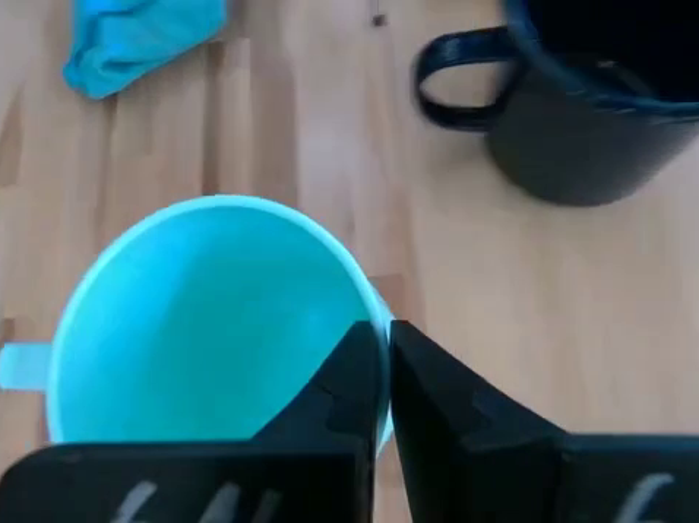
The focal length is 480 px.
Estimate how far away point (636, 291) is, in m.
0.211
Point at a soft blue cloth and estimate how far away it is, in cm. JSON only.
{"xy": [135, 31], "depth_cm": 43.1}
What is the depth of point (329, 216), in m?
0.397
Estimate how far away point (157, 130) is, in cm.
44.0
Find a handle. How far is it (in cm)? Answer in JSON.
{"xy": [473, 47], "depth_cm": 18.0}
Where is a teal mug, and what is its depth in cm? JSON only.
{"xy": [220, 301], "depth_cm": 14.2}
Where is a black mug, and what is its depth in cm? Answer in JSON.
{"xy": [635, 69], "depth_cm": 23.2}
